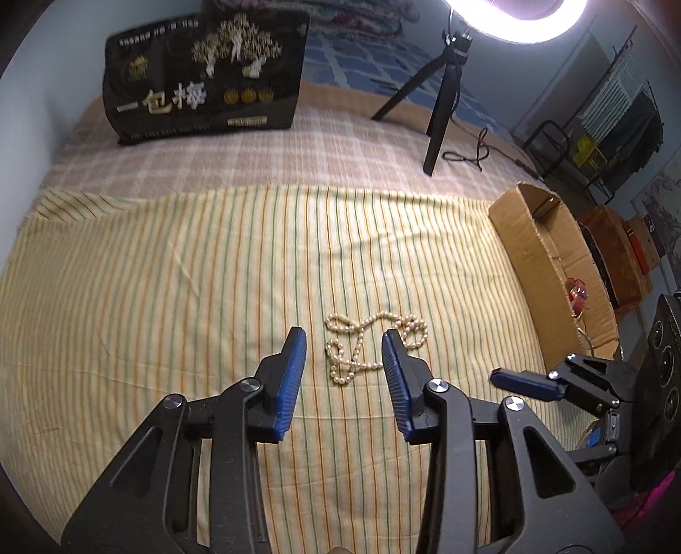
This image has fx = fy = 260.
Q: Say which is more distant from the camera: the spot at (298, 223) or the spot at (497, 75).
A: The spot at (497, 75).
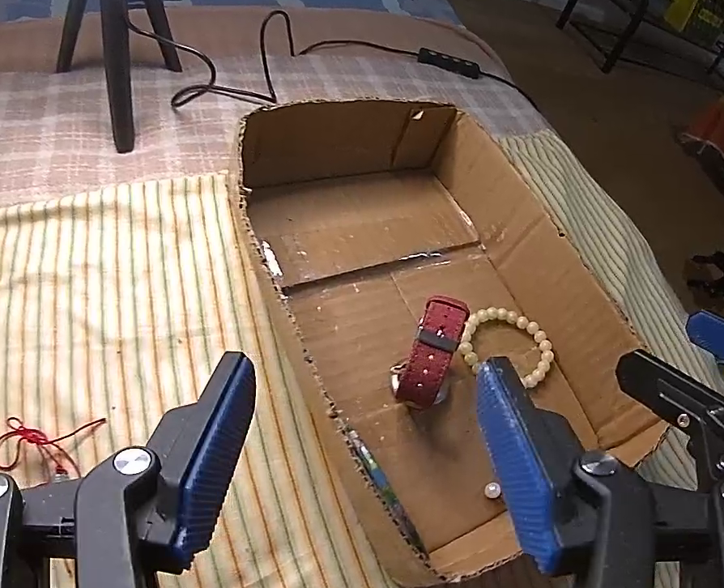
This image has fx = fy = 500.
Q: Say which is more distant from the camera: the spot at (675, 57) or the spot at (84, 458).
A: The spot at (675, 57).
